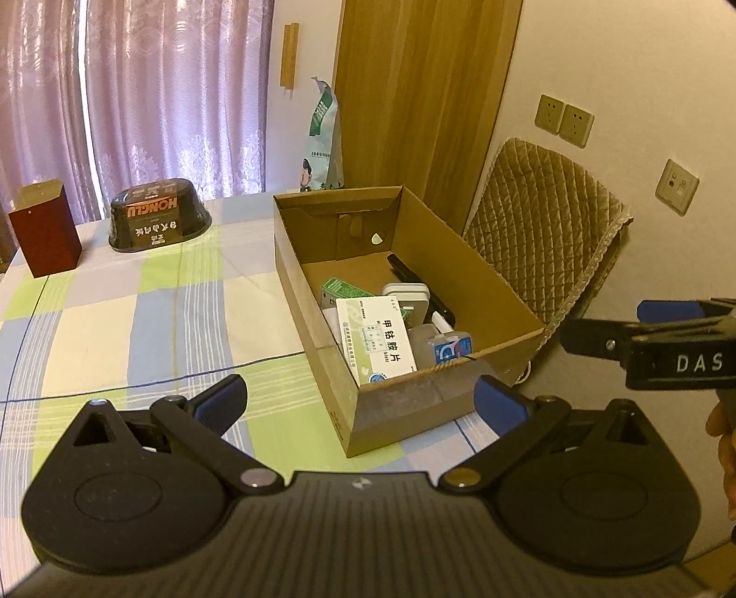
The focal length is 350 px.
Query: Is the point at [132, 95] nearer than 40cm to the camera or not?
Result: No
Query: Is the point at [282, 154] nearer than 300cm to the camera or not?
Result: Yes
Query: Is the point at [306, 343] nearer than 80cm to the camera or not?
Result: Yes
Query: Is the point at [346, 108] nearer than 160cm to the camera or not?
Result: Yes
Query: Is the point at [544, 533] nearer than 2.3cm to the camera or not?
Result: No
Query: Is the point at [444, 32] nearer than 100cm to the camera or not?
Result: Yes
